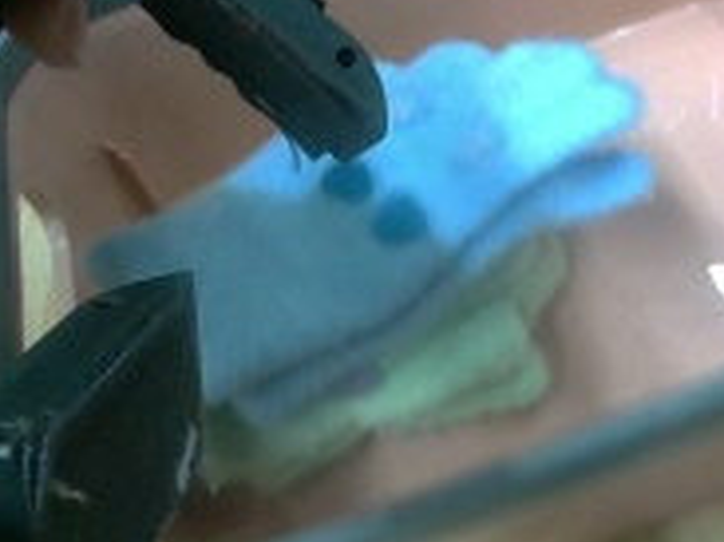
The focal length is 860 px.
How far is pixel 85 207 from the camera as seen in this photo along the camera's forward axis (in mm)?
273

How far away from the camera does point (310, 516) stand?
24.1 centimetres

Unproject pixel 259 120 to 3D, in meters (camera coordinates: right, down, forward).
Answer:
(-0.035, -0.052, 0.307)

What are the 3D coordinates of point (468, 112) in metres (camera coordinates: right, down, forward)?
(0.027, -0.040, 0.215)

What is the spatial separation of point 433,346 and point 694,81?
15.5cm

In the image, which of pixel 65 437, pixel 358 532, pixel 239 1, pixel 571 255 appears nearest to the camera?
pixel 65 437

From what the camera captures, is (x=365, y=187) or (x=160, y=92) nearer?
(x=365, y=187)

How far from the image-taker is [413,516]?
0.473ft

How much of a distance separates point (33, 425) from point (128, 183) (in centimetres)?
24.8

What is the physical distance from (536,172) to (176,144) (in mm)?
149

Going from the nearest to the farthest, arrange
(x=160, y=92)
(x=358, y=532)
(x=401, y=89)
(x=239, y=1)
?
(x=239, y=1), (x=358, y=532), (x=401, y=89), (x=160, y=92)

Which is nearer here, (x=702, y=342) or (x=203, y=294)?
(x=203, y=294)

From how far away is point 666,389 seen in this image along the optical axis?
0.234 meters

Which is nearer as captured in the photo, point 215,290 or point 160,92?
point 215,290

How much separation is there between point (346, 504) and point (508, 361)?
6.4 centimetres

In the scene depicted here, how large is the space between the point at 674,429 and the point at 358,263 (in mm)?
83

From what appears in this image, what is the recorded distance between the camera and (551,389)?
0.243m

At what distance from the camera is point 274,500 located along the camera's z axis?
245mm

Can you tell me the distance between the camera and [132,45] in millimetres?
274

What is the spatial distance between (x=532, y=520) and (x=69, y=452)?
0.433ft

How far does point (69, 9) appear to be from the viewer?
15.1 cm

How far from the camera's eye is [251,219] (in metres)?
0.213

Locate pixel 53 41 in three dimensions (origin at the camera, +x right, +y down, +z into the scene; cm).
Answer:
(-5.2, -3.9, 15.2)
